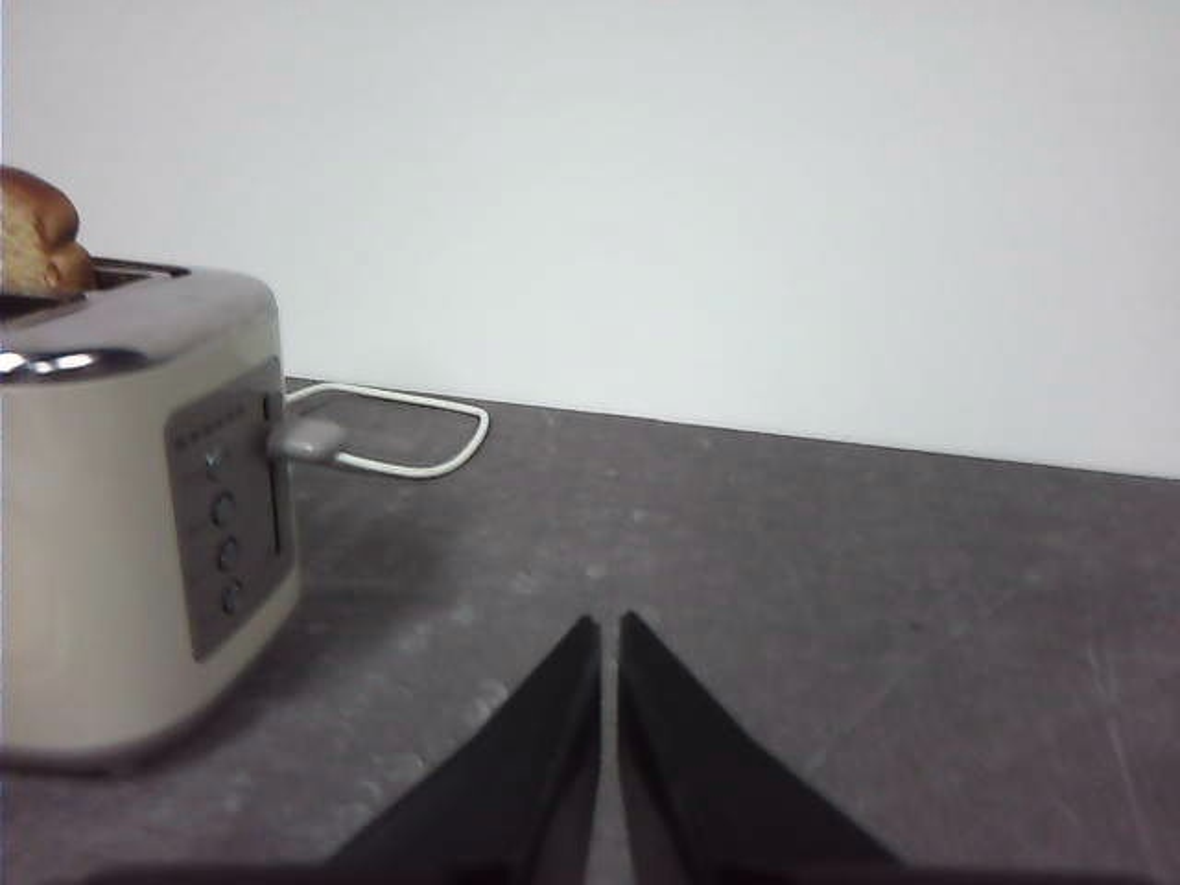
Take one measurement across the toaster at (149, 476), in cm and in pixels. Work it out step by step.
True span ≈ 20.5 cm
Opposite edges: (149, 264), (149, 749)
Span in the image = 749 - 264 = 485 px
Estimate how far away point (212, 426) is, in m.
0.322
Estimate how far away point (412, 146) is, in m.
0.701
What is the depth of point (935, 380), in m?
0.709
